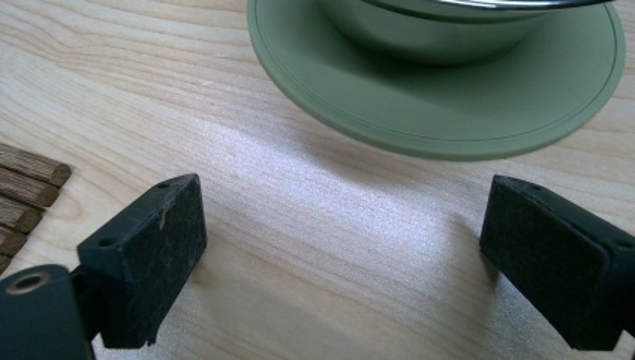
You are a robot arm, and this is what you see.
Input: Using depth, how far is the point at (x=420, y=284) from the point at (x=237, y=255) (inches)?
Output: 2.1in
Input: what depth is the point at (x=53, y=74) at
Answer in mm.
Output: 130mm
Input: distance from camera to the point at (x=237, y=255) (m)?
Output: 0.098m
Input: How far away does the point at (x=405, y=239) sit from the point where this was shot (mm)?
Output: 100mm
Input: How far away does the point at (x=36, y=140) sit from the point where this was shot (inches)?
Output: 4.5in
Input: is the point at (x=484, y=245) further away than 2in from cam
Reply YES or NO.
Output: YES
